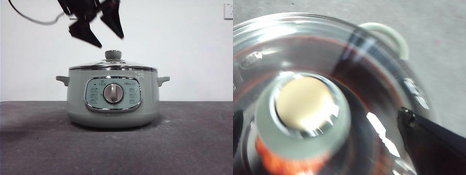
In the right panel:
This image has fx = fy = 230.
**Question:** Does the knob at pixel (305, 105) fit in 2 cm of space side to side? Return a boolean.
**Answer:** False

